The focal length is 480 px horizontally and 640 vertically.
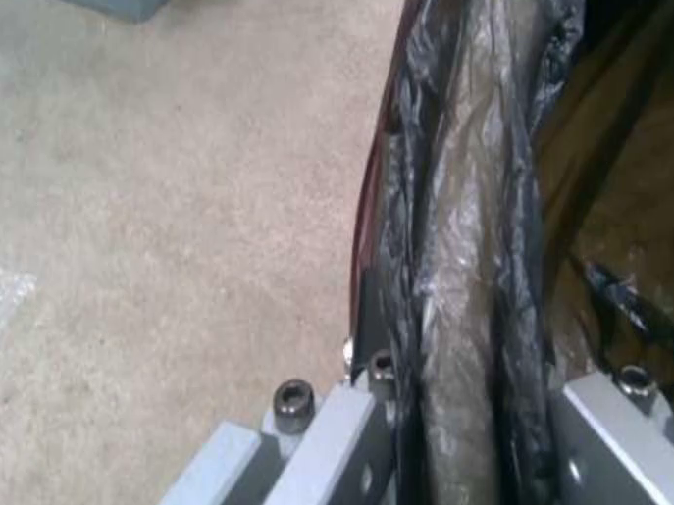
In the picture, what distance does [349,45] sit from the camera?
0.71m

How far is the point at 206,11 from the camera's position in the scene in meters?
0.72

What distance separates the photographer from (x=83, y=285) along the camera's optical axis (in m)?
0.47

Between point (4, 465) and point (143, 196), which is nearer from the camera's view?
point (4, 465)

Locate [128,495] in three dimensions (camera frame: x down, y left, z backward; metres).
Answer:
(0.135, 0.153, -0.377)

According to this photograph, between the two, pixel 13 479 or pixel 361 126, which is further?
pixel 361 126

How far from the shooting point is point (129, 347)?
0.44 meters

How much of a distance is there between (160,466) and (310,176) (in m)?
0.29

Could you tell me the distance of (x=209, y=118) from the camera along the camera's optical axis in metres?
0.62

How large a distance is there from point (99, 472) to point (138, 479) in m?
0.03

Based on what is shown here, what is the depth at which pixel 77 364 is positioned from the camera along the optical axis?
42.7 centimetres

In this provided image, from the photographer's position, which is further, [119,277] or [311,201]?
[311,201]

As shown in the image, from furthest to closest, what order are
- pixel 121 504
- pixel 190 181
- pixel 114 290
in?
pixel 190 181 > pixel 114 290 > pixel 121 504

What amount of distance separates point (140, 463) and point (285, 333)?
14.0 centimetres

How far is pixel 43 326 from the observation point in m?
0.44

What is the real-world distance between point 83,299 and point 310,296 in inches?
7.97

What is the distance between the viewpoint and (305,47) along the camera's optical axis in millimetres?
714

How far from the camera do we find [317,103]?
0.65 meters

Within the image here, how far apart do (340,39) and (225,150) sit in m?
0.25

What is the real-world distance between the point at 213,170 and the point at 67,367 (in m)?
0.21

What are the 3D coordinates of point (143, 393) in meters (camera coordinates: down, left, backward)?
(0.088, 0.158, -0.418)

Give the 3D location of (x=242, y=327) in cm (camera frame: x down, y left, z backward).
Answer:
(5.2, 8.5, -45.9)

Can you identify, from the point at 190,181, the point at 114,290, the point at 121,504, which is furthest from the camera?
the point at 190,181
